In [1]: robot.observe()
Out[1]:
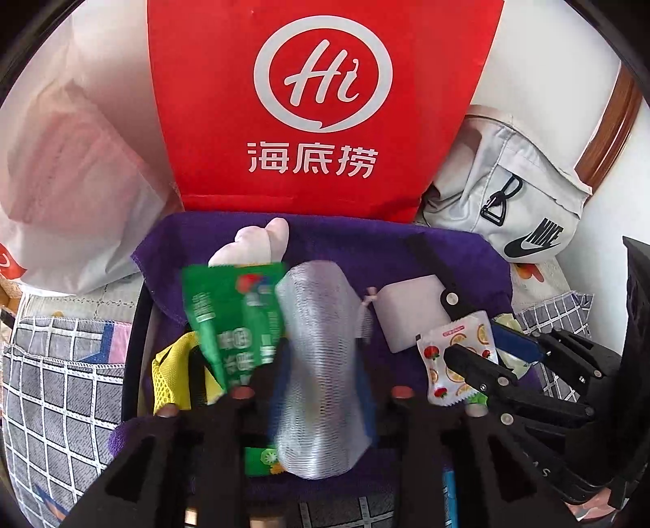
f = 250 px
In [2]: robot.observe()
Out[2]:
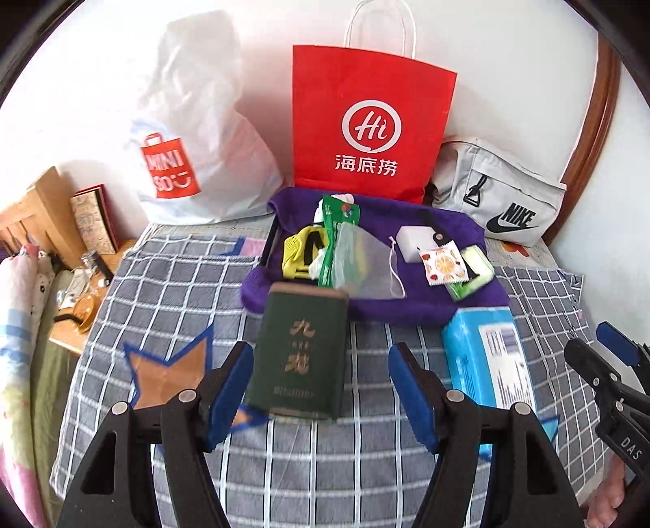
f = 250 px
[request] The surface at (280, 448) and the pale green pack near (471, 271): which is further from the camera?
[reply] pale green pack near (471, 271)
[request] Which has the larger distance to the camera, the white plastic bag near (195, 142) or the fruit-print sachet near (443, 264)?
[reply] fruit-print sachet
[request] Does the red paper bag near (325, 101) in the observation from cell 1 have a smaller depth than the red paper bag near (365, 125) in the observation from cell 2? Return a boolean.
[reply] True
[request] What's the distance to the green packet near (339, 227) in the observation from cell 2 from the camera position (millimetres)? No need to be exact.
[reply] 297
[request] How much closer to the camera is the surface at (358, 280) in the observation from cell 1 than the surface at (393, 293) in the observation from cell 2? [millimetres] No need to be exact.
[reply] 93
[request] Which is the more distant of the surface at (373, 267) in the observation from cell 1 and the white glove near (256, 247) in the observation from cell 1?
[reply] surface at (373, 267) in the observation from cell 1
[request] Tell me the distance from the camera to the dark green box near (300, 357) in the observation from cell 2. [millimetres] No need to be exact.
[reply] 199
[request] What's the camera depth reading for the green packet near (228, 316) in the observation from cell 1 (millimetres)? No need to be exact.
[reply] 118
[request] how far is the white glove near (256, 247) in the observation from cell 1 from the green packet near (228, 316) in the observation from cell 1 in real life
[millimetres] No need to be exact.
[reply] 54
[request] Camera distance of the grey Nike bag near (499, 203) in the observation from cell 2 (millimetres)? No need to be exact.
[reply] 353
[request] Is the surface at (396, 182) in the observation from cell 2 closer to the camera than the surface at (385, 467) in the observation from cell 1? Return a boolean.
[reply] False
